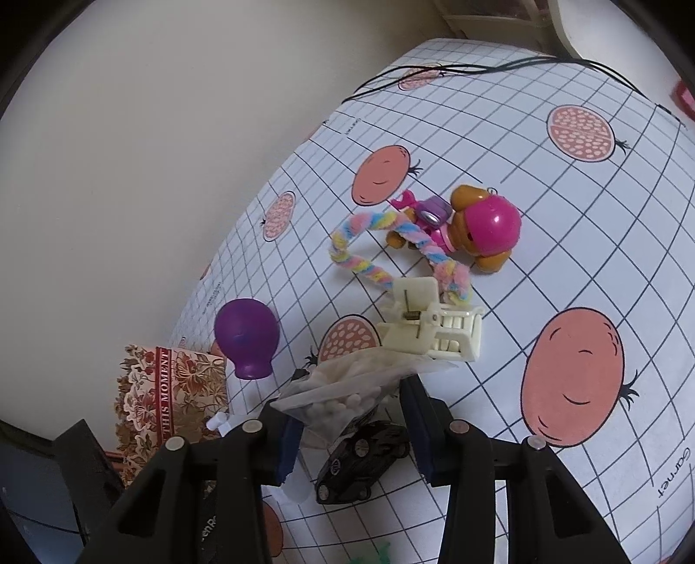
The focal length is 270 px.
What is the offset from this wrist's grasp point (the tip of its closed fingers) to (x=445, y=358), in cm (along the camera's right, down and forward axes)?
(4.9, -0.6, 0.3)

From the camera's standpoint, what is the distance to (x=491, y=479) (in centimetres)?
5.1

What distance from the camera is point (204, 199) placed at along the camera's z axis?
0.390m

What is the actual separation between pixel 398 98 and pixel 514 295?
260 millimetres

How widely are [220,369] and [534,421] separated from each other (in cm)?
29.6

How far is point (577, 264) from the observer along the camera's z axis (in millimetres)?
107

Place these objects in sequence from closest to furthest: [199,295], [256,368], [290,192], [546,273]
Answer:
[546,273] < [256,368] < [290,192] < [199,295]

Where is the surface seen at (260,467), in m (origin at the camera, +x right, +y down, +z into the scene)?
(-0.026, 0.050, 0.065)

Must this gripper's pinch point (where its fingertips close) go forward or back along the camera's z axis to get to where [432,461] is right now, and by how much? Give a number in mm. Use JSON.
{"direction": "back", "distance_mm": 61}

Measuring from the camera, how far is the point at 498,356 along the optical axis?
123 millimetres

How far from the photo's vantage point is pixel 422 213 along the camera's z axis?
0.461 ft

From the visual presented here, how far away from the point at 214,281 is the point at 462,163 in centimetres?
35.8

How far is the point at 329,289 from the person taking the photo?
207 mm

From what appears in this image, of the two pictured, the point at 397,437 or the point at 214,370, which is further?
the point at 214,370

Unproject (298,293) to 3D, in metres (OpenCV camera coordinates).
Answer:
(-0.045, -0.006, 0.230)

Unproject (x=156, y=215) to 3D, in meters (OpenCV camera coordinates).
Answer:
(-0.337, -0.149, 0.360)

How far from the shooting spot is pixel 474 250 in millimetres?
130

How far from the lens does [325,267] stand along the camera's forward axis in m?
0.218

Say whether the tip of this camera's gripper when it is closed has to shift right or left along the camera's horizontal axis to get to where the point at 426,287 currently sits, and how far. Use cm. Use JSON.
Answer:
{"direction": "right", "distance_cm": 3.6}

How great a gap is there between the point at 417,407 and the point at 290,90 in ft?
1.466

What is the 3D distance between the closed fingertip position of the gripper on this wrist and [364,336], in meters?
0.050

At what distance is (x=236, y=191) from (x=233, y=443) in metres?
0.443

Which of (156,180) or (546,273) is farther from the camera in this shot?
(156,180)

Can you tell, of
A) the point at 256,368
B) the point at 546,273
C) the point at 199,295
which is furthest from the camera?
the point at 199,295

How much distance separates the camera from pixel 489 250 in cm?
12.4

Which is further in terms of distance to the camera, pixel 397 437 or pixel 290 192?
pixel 290 192

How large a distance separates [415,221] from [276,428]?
12.7 cm
